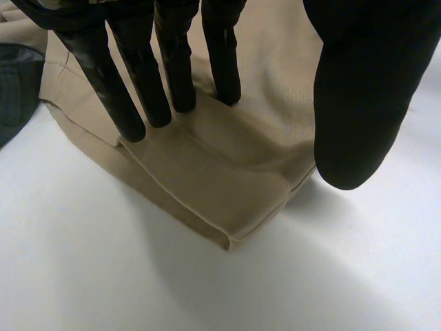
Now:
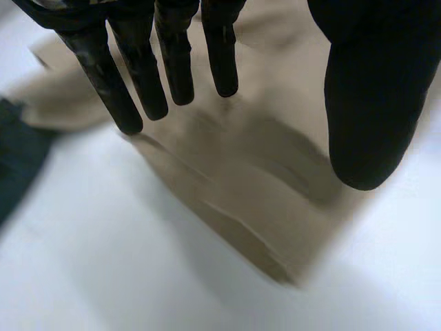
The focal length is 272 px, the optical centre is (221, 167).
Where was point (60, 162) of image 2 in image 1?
[35, 127]
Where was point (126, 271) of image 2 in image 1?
[69, 259]
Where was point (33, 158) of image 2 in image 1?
[6, 117]
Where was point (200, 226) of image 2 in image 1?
[167, 223]
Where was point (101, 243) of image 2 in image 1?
[50, 221]
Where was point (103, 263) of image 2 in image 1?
[45, 245]
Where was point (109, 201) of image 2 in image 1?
[72, 176]
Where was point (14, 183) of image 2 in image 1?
out of view
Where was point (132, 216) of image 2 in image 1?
[93, 197]
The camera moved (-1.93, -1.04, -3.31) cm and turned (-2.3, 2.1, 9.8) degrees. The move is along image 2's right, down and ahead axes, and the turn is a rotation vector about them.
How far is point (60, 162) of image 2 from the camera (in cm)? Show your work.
Same point in image 1: (35, 127)
Lens distortion: small
Corrected for the turn = (35, 127) rotated by (2.3, -2.1, -9.8) degrees = (14, 149)
Shift in x = 14 - 60 = -46 px
Pixels from centre = 14 - 221 = -207 px
Depth = (focal length · move right - pixels from centre · move ahead) / shift = (272 · (-1.93) - (-207) · (-3.31)) / (-46) = (-524.96 - 685.17) / (-46) = -1210.13 / (-46) = 26.3 cm
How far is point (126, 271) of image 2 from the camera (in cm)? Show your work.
Same point in image 1: (69, 259)
Lens distortion: small
Corrected for the turn = (69, 259) rotated by (2.3, -2.1, -9.8) degrees = (75, 274)
Shift in x = 75 - 126 = -51 px
Pixels from centre = 75 - 221 = -146 px
Depth = (focal length · move right - pixels from centre · move ahead) / shift = (272 · (-1.93) - (-146) · (-3.31)) / (-51) = (-524.96 - 483.26) / (-51) = -1008.22 / (-51) = 19.8 cm
